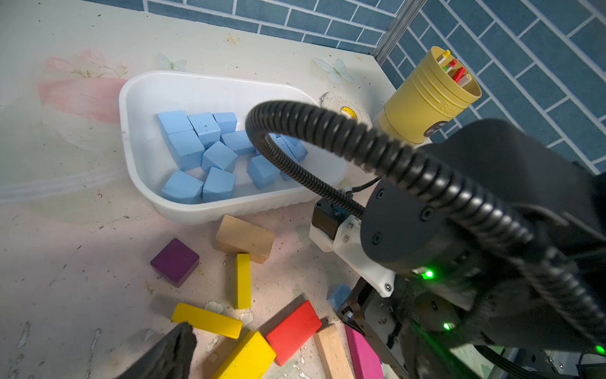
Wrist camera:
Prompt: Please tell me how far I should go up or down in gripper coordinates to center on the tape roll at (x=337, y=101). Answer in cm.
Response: 6.3 cm up.

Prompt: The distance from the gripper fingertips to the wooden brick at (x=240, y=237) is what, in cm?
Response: About 14.4 cm.

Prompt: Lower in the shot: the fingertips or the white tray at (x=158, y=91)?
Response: The fingertips.

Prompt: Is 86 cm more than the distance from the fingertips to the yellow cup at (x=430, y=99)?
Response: Yes.

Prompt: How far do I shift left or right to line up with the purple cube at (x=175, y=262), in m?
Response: 0.110 m to the left.

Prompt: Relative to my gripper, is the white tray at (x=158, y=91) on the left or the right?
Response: Left.

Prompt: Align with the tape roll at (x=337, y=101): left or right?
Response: Right.

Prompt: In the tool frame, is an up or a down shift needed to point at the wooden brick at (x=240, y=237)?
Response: Down.

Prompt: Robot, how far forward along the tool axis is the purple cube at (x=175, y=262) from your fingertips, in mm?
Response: About 88 mm.

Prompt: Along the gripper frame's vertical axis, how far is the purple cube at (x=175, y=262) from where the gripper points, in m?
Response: 0.045 m down.

